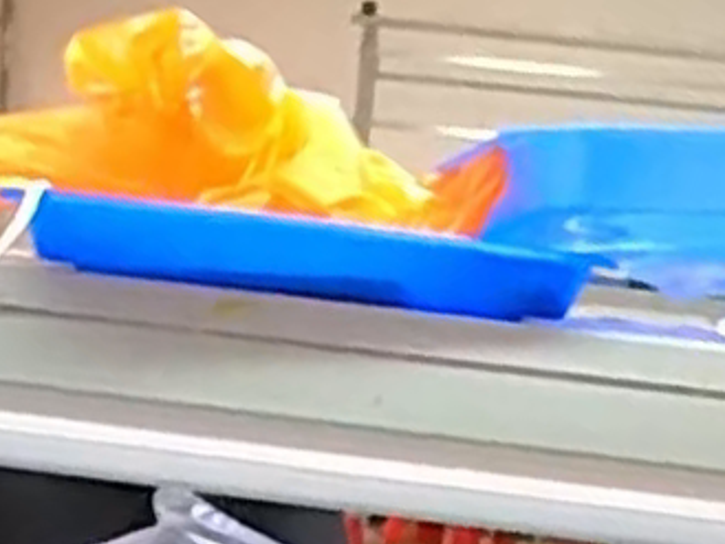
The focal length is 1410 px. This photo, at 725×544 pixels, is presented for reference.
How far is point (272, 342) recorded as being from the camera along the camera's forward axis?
1.973ft

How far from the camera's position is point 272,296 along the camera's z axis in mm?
588

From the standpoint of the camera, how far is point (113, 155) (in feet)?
2.178

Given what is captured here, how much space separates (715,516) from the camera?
0.686m

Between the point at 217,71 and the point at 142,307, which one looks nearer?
the point at 142,307

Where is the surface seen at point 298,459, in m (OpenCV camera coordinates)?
(-0.030, 0.087, 0.649)

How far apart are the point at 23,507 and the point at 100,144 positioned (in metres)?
0.859

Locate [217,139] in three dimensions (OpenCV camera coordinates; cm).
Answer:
(-7.1, -6.4, 68.5)

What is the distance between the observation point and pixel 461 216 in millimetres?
623

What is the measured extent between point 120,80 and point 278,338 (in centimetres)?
18.9

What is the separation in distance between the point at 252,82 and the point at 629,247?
0.199m

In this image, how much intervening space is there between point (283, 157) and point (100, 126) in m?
0.090

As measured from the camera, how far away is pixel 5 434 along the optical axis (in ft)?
1.944

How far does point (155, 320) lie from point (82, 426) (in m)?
0.061

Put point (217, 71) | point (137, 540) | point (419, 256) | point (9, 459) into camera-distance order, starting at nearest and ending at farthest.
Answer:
point (419, 256) < point (9, 459) < point (217, 71) < point (137, 540)

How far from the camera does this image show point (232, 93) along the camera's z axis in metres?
0.687

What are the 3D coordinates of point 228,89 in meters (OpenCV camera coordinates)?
(-0.065, -0.089, 0.683)

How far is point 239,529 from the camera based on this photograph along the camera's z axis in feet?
3.479

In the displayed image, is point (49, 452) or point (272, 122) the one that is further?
point (272, 122)

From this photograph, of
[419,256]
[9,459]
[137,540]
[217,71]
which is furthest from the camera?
[137,540]

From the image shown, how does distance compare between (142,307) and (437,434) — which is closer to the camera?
(142,307)

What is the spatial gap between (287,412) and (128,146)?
15.0 cm

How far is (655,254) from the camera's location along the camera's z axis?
0.660m
